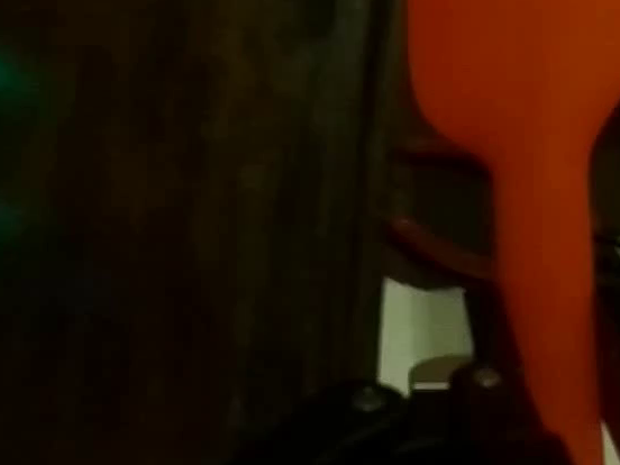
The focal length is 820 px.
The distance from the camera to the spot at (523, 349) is 15.7 centimeters.
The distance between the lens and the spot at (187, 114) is 30.3 centimeters.
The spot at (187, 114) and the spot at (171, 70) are 1.9 centimeters apart.
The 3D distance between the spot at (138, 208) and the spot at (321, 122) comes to 7.6 centimeters.
